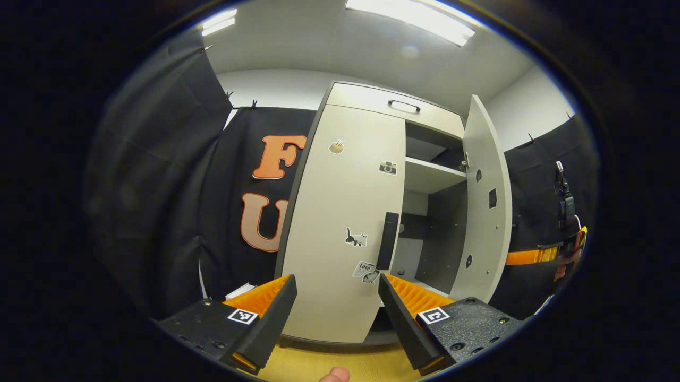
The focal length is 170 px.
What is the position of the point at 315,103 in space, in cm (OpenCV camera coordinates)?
(-18.3, -79.5, 114.8)

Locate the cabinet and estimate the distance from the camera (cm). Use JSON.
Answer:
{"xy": [367, 101], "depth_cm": 47.7}

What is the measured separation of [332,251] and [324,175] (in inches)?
7.87

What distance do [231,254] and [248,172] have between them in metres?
0.539

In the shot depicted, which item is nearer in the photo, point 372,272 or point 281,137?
point 372,272

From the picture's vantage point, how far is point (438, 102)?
159.4 cm

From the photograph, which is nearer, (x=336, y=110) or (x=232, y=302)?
(x=232, y=302)

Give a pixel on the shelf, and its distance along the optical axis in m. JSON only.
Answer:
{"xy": [430, 178], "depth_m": 0.511}

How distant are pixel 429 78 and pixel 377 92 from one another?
166.7 centimetres

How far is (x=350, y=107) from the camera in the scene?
0.465 metres

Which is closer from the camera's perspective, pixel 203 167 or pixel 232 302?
pixel 232 302

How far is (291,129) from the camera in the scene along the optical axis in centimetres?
92.6

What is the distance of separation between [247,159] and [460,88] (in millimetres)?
2309

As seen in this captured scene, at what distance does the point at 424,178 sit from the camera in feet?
1.754

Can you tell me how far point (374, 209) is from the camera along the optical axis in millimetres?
384

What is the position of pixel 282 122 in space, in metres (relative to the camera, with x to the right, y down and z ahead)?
(-0.352, -0.501, 0.936)

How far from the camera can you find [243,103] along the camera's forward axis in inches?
38.69

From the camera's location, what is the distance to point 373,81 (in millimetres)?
1693

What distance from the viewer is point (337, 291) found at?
1.106 feet
